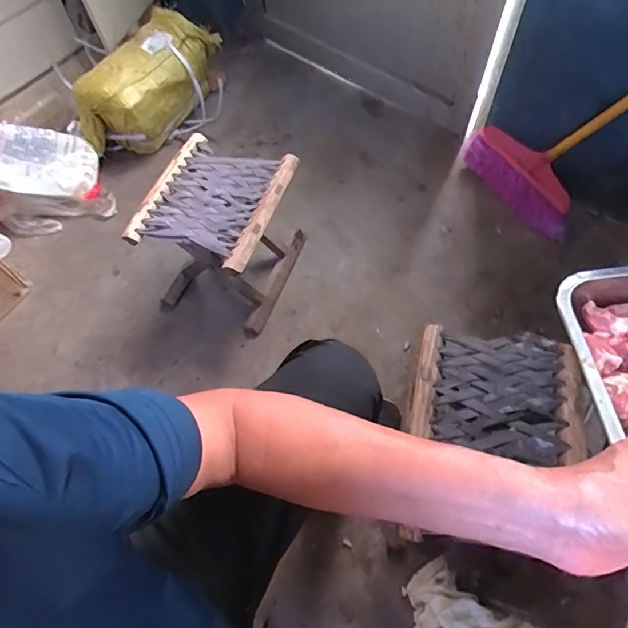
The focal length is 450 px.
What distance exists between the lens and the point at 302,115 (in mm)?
1233

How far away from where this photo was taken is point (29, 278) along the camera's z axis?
39.15 inches

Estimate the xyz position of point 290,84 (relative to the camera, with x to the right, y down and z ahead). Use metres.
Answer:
(-0.067, -0.645, 1.269)

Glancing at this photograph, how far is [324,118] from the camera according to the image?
1224 mm

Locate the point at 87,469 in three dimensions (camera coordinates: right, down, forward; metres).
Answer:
(-0.116, 0.080, 0.231)

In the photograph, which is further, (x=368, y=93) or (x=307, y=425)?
(x=368, y=93)

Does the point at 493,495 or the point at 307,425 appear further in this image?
the point at 307,425

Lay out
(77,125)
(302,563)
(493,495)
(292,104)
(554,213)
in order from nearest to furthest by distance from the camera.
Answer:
1. (493,495)
2. (302,563)
3. (554,213)
4. (77,125)
5. (292,104)

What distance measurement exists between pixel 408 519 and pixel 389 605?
546mm

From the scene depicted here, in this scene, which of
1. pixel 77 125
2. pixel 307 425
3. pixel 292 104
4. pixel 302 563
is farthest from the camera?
pixel 292 104

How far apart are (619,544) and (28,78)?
1227 millimetres

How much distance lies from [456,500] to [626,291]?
26.3 cm

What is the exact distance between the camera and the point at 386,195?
3.538 ft

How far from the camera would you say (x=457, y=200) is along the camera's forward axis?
108.3 centimetres

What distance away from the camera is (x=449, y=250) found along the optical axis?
1037 millimetres

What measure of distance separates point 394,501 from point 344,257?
78.9cm

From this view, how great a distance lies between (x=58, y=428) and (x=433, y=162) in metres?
1.108

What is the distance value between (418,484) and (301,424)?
0.093m

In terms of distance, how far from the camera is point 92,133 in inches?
41.32

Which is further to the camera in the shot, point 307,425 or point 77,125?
point 77,125

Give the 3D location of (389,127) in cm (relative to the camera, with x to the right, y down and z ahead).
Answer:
(20.4, -50.1, 121.3)

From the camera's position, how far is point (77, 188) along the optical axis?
1.087m

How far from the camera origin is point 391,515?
1.008ft
